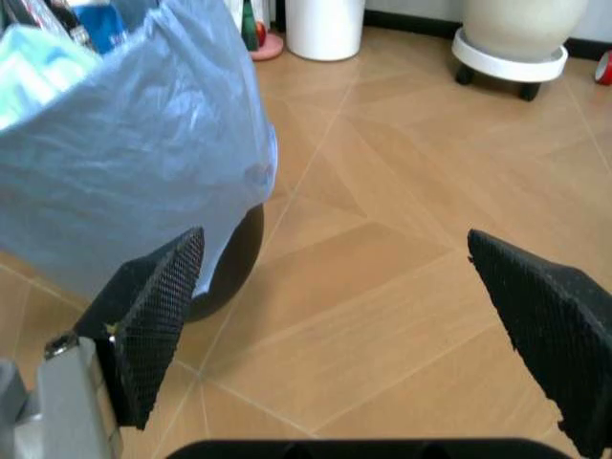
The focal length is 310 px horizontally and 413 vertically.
Distance (the trash bin @ x=125, y=162, the point at x=143, y=66): 5.7cm
dist the point at x=508, y=65 to the point at x=496, y=92: 11.4cm
the point at x=413, y=131 → the point at x=323, y=26 length: 55.4cm
distance from camera to the trash bin @ x=125, y=162: 22.9cm
d(the point at x=410, y=211, the point at x=474, y=58): 69.1cm
camera depth of the point at x=323, y=26: 127.5cm
